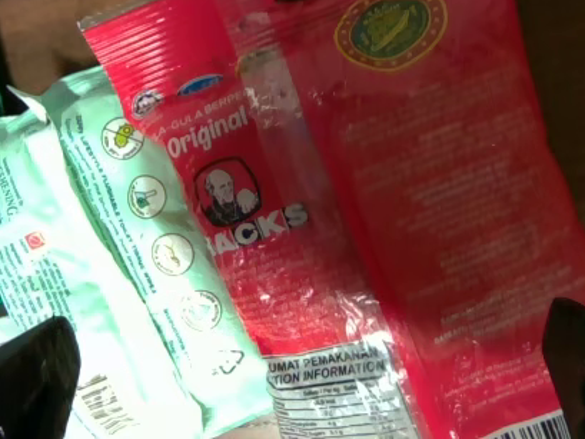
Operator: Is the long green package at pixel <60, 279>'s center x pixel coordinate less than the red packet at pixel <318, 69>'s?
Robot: yes
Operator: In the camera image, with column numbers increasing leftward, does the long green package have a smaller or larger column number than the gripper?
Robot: larger
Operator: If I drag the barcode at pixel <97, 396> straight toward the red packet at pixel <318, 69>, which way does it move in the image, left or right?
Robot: right
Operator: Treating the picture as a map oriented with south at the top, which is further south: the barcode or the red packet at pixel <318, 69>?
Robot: the red packet
